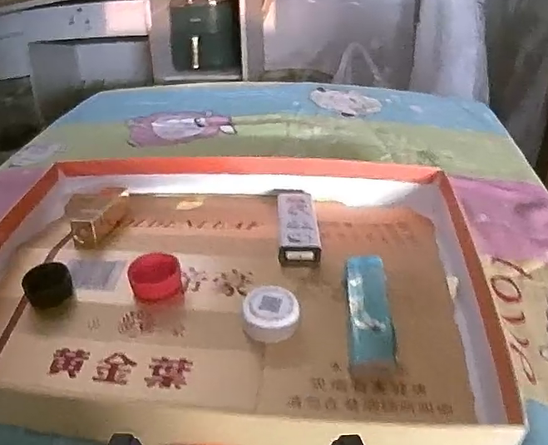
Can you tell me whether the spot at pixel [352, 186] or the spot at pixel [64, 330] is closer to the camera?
The spot at pixel [64, 330].

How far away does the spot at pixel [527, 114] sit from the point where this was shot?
137.7 cm.

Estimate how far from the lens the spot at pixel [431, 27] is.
136.0 cm.

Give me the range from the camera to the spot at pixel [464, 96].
138.2 cm.

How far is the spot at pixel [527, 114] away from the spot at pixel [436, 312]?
134.6 cm.

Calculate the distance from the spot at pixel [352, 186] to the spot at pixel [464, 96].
117.6 cm.

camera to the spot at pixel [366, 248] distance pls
32.3 cm.

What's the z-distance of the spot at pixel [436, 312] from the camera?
27.1 cm.

